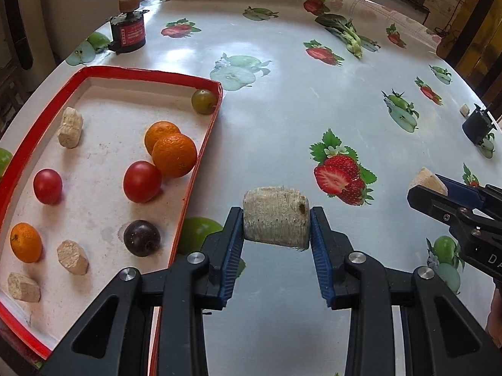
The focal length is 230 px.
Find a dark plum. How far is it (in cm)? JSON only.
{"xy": [142, 237], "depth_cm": 13.5}
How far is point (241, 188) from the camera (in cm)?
20.3
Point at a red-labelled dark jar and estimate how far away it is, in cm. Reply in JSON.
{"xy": [127, 31], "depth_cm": 26.8}
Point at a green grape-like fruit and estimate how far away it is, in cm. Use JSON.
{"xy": [204, 100], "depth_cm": 23.2}
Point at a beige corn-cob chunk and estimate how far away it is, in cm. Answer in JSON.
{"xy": [276, 217], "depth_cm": 10.3}
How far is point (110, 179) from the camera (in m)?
0.173
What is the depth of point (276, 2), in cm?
50.9
